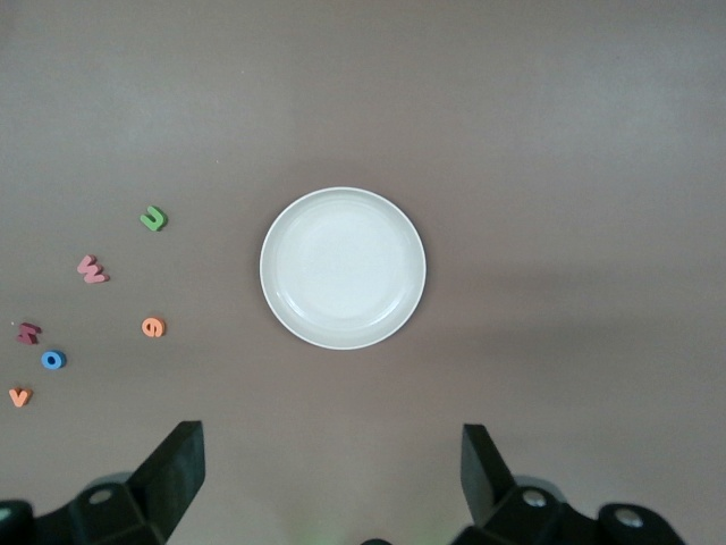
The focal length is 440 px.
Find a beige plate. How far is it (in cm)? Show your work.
Position in the image: (343, 267)
Edge pixels: (259, 269), (425, 269)
Size in pixels = 425 − 259 = 166 px
Real size ≈ 20.0 cm
Depth = focal length × real size / size in pixels = 440 × 20.0 / 166 = 53.0 cm
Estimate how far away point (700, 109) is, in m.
0.512
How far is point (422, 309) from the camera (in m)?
0.559
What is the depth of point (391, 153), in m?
0.520
